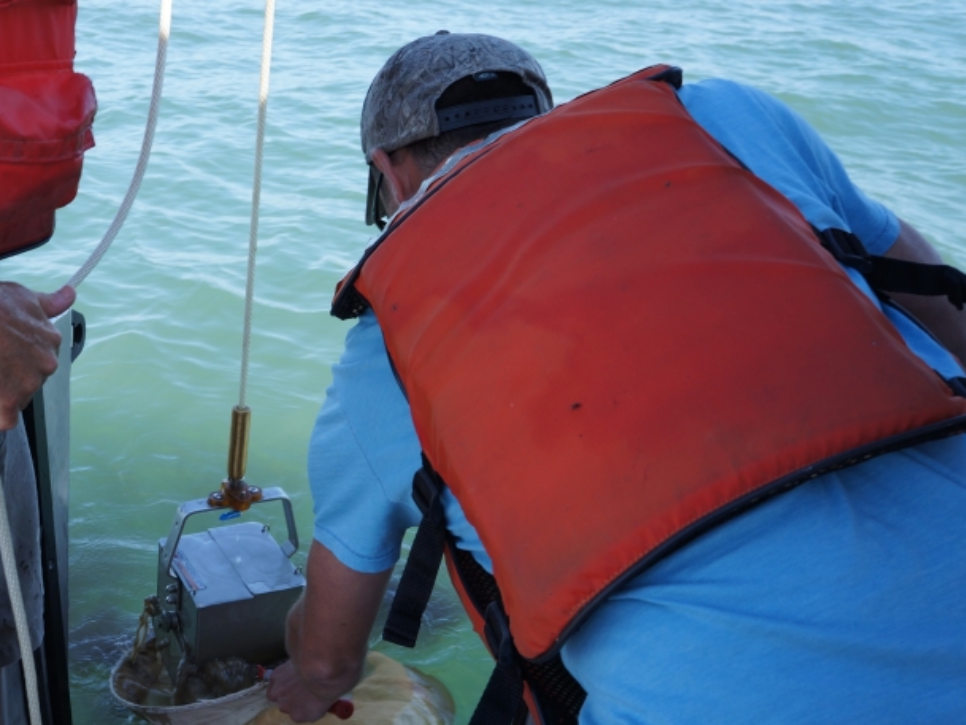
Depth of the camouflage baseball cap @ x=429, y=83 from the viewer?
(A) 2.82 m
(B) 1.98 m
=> (B) 1.98 m
